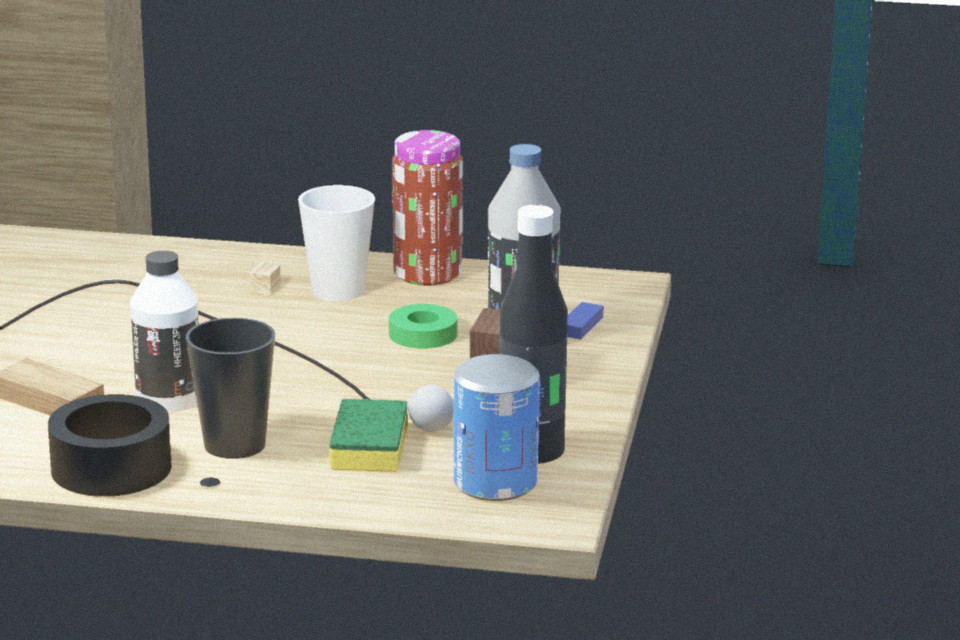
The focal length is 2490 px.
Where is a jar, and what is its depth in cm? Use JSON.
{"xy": [427, 208], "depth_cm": 255.8}
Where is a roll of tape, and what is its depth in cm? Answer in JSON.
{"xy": [109, 445], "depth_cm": 215.2}
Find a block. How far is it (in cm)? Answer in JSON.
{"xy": [44, 386], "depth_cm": 231.4}
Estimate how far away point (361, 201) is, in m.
2.57
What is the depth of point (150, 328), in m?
2.29
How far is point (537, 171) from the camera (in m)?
2.40
